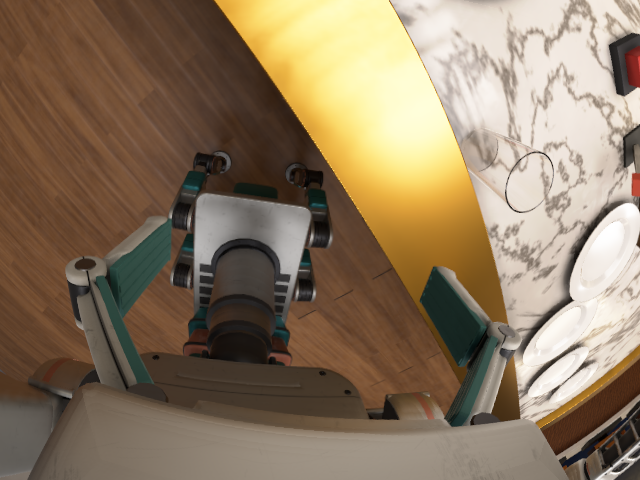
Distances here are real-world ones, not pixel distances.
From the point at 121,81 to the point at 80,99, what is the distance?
0.218 m

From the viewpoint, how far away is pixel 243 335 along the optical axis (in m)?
0.610

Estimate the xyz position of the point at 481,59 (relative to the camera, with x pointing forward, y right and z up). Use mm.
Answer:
(315, 195, 218)

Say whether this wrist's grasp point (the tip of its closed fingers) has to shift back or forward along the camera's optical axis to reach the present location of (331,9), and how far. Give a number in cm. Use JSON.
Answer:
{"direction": "forward", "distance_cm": 7.3}

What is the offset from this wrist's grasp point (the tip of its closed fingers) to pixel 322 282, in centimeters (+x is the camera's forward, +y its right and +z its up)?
(151.2, 2.2, -21.0)

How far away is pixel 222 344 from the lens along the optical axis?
590 millimetres

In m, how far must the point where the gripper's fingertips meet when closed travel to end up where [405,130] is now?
0.217

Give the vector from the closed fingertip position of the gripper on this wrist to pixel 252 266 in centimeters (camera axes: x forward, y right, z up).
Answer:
(60.4, -15.5, -5.2)

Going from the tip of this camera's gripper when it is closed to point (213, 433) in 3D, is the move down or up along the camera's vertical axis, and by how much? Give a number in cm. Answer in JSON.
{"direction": "down", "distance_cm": 1.8}

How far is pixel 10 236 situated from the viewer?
1.260 meters

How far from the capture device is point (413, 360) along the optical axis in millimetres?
2212

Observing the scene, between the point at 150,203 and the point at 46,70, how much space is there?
810 mm

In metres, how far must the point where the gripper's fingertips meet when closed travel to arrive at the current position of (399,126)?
0.214

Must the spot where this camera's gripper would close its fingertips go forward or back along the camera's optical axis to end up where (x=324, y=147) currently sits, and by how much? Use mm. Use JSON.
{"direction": "forward", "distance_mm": 147}

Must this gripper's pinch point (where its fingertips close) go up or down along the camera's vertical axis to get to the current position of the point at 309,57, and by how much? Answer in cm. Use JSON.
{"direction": "up", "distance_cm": 18.1}

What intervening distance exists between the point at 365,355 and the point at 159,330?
52.92 inches

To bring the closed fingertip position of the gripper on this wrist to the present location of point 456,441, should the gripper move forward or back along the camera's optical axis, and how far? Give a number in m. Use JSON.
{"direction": "back", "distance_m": 0.123}

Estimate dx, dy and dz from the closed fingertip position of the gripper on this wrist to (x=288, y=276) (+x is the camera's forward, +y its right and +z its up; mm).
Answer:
(750, -81, -92)

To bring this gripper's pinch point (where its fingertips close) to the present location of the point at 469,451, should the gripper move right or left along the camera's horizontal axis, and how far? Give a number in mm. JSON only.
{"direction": "right", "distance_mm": 37}

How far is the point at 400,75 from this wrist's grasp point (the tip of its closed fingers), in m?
0.226
